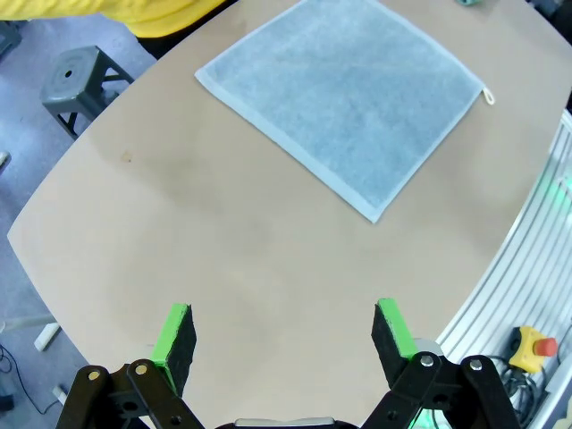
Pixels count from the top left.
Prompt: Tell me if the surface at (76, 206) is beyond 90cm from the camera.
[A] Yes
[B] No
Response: B

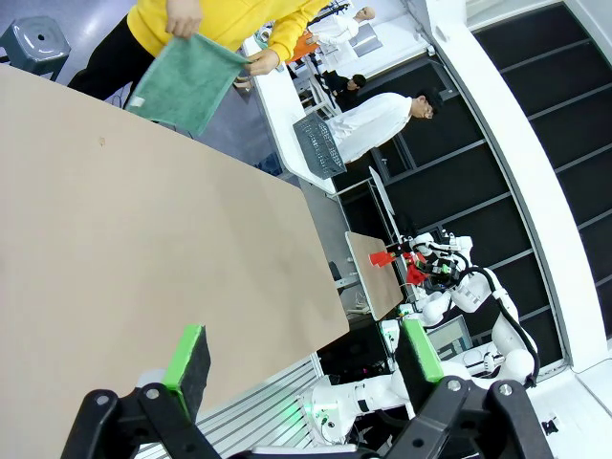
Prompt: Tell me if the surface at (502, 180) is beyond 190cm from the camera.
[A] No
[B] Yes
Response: B

